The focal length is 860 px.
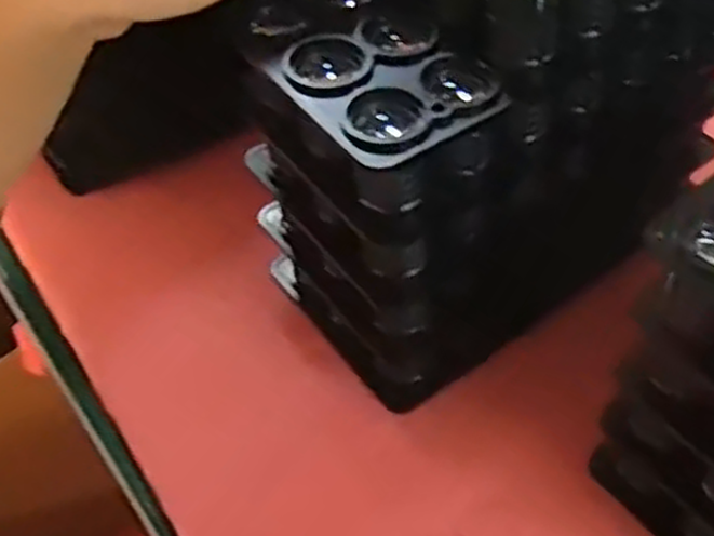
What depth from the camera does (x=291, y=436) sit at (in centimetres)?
36.0

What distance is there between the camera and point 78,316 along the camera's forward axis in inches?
16.29

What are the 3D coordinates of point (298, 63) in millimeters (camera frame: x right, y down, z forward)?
(-17, -66, 284)

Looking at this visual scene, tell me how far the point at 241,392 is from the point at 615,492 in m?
0.157

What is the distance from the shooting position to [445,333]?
0.350 meters

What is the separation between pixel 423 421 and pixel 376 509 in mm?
40

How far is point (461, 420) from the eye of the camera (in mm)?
357

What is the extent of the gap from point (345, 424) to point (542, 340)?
0.088 meters

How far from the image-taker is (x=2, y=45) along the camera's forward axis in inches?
11.23

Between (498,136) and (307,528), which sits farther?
(307,528)

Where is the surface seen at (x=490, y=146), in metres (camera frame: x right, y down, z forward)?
(0.046, -0.041, 0.287)

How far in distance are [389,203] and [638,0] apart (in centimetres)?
11.3

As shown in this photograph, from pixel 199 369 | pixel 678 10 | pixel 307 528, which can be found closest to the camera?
pixel 678 10

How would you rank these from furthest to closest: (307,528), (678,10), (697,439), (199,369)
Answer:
(199,369) → (307,528) → (678,10) → (697,439)

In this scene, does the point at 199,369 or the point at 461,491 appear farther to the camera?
the point at 199,369

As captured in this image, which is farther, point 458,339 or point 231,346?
point 231,346

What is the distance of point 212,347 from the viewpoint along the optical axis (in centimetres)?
39.4

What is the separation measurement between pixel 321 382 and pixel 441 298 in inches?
2.81

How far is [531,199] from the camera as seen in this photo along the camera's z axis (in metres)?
0.335

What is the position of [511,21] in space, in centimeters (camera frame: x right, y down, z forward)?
(5.0, -8.0, 26.9)

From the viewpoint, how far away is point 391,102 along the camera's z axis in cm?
27.2

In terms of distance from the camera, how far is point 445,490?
1.117 feet

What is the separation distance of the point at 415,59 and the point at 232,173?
168 millimetres
